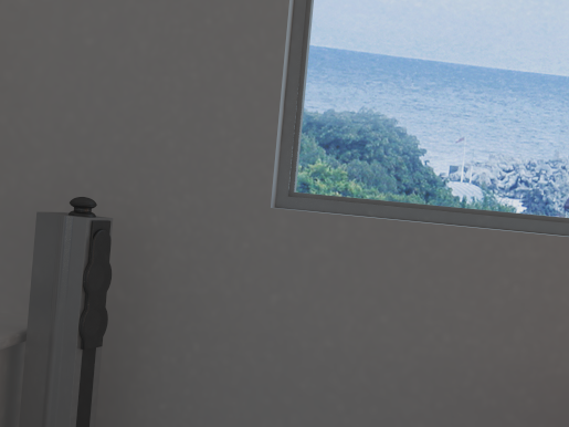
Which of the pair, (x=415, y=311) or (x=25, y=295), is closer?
(x=415, y=311)

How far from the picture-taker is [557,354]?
3.76 meters

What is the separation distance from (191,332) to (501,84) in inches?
62.6

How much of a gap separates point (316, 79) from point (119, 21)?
2.76ft

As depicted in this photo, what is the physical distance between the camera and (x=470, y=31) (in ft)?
12.9

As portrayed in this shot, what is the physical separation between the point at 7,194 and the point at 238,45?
45.6 inches

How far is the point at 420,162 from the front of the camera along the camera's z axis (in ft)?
13.0

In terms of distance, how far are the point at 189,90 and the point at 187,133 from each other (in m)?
0.17

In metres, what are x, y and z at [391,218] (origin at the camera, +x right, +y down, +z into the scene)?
(0.43, 0.02, 3.96)

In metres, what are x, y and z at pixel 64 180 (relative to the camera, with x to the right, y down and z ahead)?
(-0.92, -0.14, 4.07)

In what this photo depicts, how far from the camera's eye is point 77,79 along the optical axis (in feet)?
13.3

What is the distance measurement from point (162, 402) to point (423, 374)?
1069 mm

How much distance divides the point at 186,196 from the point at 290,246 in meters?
0.47

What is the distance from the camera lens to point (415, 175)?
156 inches

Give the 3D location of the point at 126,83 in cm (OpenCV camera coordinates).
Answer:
(-65, -53, 402)

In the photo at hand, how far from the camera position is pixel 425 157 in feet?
13.0

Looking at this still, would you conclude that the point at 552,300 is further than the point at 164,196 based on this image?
No

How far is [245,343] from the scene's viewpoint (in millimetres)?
3958

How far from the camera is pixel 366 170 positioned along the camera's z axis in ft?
13.1

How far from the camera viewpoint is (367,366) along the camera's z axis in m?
3.88

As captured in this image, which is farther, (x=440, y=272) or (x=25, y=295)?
(x=25, y=295)
